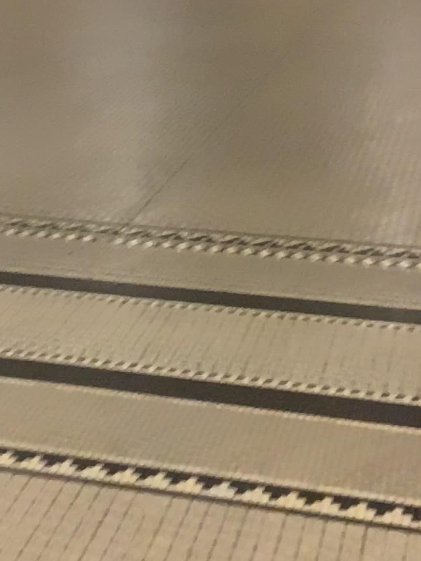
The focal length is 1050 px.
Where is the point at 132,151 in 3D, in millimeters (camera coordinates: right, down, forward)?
(-364, -601, 4854)

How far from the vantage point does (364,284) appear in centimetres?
356

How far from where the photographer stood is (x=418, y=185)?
174 inches

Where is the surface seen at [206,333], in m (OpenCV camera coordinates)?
(-0.01, 0.16, 3.24)

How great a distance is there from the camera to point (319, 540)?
7.50ft

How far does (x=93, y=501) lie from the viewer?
2.43 m

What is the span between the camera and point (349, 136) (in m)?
4.98

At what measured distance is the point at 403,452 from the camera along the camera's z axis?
2.62 m

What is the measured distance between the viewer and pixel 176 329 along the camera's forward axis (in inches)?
129

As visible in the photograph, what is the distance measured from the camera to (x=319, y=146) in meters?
4.88

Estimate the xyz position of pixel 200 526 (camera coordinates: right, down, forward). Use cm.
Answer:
(-2, 54, 235)

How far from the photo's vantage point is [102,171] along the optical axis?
465 cm
